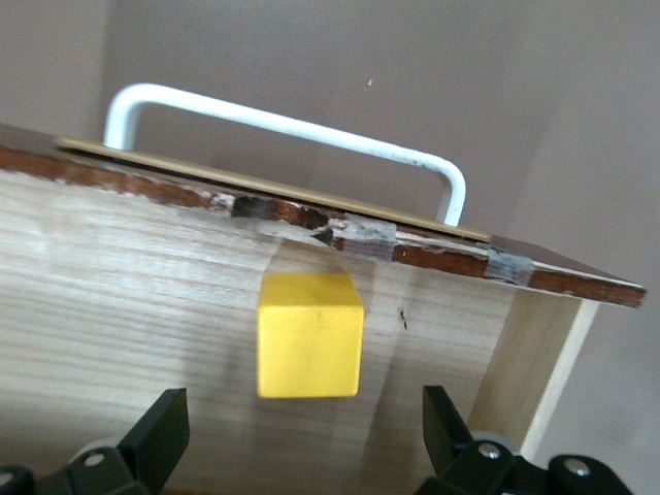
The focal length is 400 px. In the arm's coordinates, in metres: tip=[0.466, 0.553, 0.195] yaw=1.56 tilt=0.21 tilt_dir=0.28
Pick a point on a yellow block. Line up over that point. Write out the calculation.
Yellow block: at (309, 334)
Spot straight below the gripper: (305, 369)
Gap right in the image ≈ 0.003 m
Gap up in the image ≈ 0.018 m
Image right, in the arm's axes = (cos(yaw), sin(yaw)) = (cos(1.56), sin(1.56)) = (0.011, 1.000)
Image up, in the arm's axes = (-sin(yaw), cos(yaw)) = (-1.000, 0.011)
Move = gap right × image right + gap up × image up = 0.003 × (0.011, 1.000) + 0.018 × (-1.000, 0.011) = (-0.018, 0.003) m
Goal = tip + move = (0.466, 0.553) + (-0.018, 0.003) = (0.448, 0.556) m
Length of the move = √((-0.018)² + 0.003²) = 0.018 m
Lined up before the move (within 0.02 m)? 0.018 < 0.02, so yes
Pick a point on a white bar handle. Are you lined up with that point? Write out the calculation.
White bar handle: at (289, 130)
Spot straight below the gripper: (305, 369)
Gap right in the image ≈ -0.003 m
Gap up in the image ≈ 0.103 m
Image right, in the arm's axes = (cos(yaw), sin(yaw)) = (cos(1.56), sin(1.56)) = (0.011, 1.000)
Image up, in the arm's axes = (-sin(yaw), cos(yaw)) = (-1.000, 0.011)
Move = gap right × image right + gap up × image up = -0.003 × (0.011, 1.000) + 0.103 × (-1.000, 0.011) = (-0.103, -0.002) m
Goal = tip + move = (0.466, 0.553) + (-0.103, -0.002) = (0.363, 0.551) m
Length of the move = √((-0.103)² + (-0.002)²) = 0.103 m
Lined up (within 0.02 m)? 0.103 ≥ 0.02, so no
